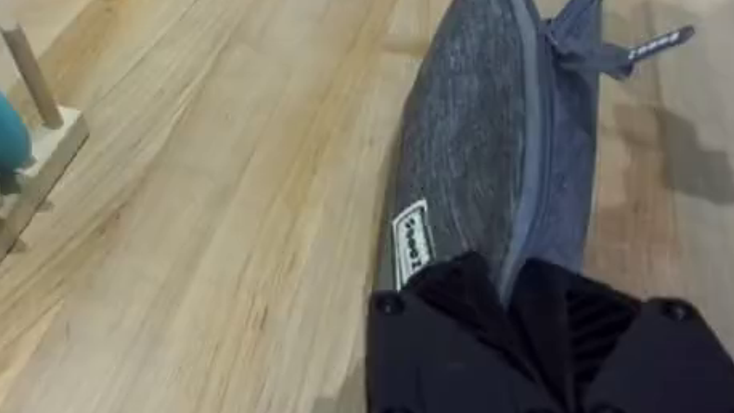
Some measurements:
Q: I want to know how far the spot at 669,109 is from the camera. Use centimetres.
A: About 37.4 centimetres.
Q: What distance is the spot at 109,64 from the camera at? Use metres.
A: About 0.333 metres.
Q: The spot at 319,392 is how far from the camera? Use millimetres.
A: About 234 millimetres.
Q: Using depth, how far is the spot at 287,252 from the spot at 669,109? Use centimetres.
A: About 26.2 centimetres.
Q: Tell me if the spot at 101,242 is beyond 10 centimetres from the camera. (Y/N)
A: Y.
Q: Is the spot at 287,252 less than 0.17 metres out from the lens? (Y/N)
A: N.
